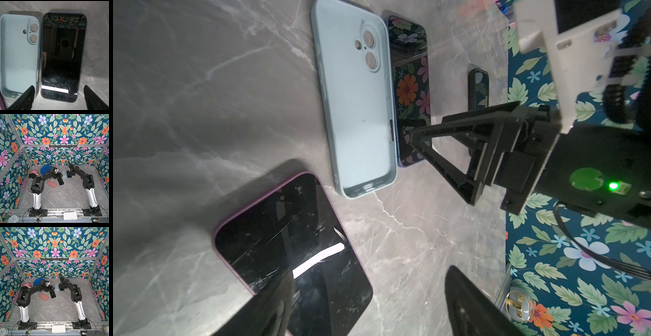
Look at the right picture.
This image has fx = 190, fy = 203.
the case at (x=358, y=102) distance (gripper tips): 0.137 meters
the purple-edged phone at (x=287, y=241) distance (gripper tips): 0.068 meters
